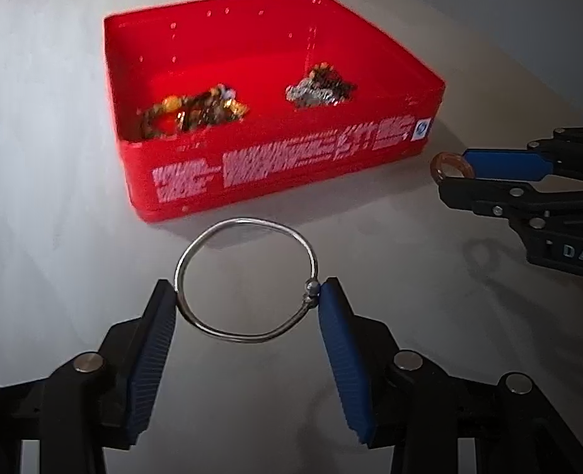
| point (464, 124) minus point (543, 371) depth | 0.15 m |
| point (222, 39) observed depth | 0.38 m |
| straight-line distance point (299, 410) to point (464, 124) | 0.31 m |
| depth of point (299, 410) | 0.18 m |
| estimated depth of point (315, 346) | 0.21 m |
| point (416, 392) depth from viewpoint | 0.07 m |
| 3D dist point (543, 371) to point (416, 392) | 0.20 m |
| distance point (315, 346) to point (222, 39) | 0.34 m |
